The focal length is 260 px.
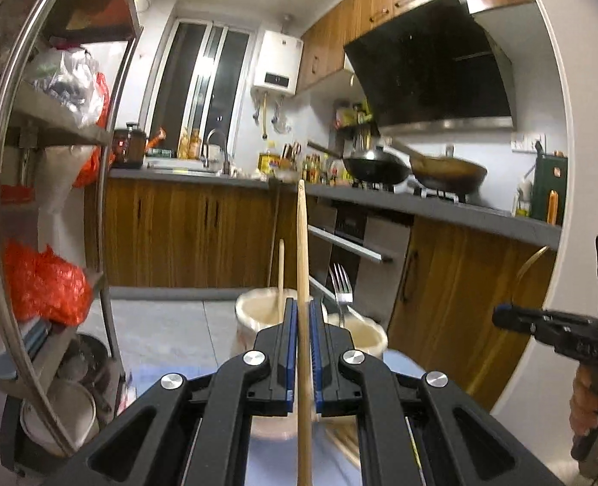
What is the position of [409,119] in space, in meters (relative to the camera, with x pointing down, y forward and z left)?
(-0.669, 1.223, -0.591)

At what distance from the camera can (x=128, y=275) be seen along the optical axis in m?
1.327

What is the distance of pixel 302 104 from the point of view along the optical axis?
191.6 centimetres

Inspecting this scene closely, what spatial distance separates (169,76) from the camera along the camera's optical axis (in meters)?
1.654

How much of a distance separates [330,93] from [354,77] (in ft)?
1.236

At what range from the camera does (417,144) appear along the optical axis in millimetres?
1282

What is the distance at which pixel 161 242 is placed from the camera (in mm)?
1368

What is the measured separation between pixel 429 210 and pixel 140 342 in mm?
1283

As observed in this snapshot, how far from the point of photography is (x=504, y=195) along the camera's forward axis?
83.7 centimetres

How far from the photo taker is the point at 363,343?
283 mm

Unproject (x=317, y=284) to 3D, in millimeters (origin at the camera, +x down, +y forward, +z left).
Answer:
(164, 1033, -72)

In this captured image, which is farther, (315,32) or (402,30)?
(315,32)

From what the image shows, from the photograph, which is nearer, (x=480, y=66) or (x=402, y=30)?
(x=480, y=66)

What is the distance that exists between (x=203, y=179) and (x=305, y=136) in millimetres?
908

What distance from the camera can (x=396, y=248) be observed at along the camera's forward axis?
2.369 ft

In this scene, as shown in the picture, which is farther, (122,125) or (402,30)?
(122,125)

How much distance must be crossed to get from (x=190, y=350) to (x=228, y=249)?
666 mm

